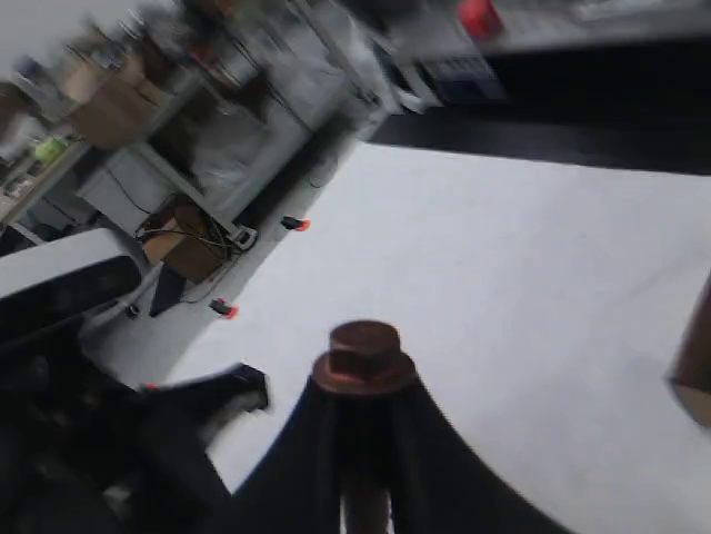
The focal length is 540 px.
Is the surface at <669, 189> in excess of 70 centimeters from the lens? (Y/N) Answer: N
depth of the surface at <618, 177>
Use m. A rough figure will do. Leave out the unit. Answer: 0.48
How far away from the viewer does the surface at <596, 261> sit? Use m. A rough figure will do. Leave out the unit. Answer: 0.44
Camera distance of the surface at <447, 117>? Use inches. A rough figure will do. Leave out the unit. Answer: 27
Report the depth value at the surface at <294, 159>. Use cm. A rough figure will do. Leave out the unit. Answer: 238
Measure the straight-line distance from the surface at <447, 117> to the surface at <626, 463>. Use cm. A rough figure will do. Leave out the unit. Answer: 47
